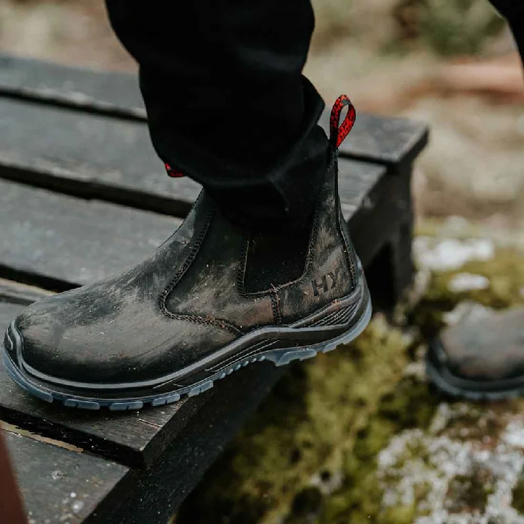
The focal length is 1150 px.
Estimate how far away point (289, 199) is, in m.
0.871
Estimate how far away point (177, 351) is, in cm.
91.6
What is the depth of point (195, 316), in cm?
92.5
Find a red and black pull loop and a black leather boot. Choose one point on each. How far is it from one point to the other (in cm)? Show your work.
Red and black pull loop: pixel (335, 120), depth ≈ 93.1 cm
Black leather boot: pixel (197, 310), depth ≈ 92.5 cm
Gap in the image plane ≈ 18.9 cm
Depth gap = 93.1 - 92.5 = 0.6 cm
Total distance = √(gap in the image plane² + depth gap²) = √(18.9² + 0.6²) = 18.9 cm
